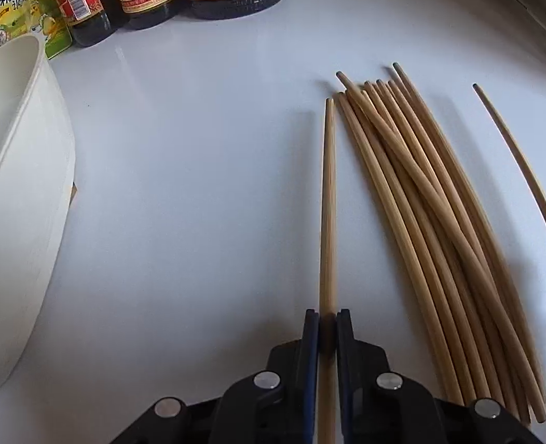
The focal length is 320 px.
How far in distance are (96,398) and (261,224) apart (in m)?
0.131

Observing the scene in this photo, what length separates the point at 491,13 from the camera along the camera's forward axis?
0.248m

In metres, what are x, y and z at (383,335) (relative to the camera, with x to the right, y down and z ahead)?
(0.049, 0.051, 0.131)

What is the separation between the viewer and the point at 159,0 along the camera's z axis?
23.9cm

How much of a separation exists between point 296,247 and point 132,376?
0.348ft

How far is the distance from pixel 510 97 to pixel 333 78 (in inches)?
5.71

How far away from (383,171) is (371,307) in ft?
0.239

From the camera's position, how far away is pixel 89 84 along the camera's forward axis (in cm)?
23.8

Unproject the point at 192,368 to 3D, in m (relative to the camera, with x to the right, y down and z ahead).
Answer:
(-0.040, 0.067, 0.134)

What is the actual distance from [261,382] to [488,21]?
15.37 inches

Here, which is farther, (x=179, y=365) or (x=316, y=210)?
(x=316, y=210)

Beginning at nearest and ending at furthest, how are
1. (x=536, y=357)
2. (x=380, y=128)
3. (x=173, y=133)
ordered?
(x=536, y=357) → (x=380, y=128) → (x=173, y=133)

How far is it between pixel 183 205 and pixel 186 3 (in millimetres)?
242

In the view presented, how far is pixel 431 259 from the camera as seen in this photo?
0.451ft

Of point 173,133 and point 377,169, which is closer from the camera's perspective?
point 377,169

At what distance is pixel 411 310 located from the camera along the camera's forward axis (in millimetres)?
133

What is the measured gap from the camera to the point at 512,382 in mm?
105

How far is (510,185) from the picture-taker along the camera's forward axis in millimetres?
155

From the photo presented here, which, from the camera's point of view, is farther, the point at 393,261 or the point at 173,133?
the point at 173,133

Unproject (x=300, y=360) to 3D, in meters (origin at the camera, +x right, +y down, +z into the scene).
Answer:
(0.007, 0.039, 0.085)

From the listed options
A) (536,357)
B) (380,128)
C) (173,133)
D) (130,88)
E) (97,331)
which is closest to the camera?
(536,357)

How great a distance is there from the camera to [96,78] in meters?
0.240

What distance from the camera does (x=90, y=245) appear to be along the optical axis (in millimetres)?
168
